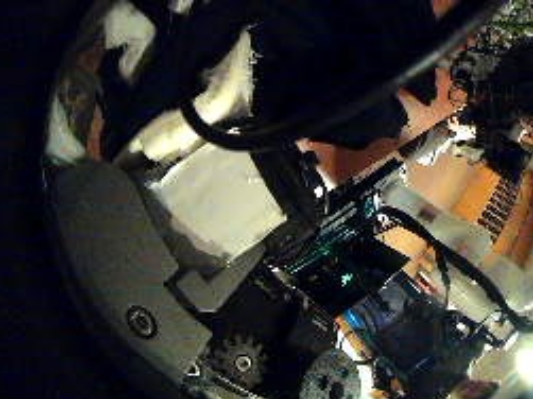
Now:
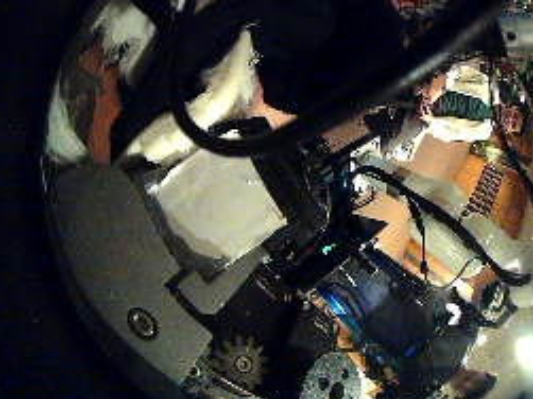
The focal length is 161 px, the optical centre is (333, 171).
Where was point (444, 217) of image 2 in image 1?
[467, 269]
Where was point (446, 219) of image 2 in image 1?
[469, 271]
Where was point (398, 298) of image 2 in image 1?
[411, 315]
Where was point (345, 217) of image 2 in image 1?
[365, 242]
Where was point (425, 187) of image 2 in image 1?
[455, 234]
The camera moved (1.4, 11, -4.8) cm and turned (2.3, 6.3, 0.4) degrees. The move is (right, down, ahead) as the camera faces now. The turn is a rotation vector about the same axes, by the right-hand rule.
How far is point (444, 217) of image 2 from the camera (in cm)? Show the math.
In image 1: (467, 269)
Lens distortion: too large to triangulate
Depth by eye ~ 28.2 cm
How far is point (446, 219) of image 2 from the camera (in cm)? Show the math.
In image 1: (469, 271)
Lens distortion: too large to triangulate
Depth by eye ~ 27.9 cm
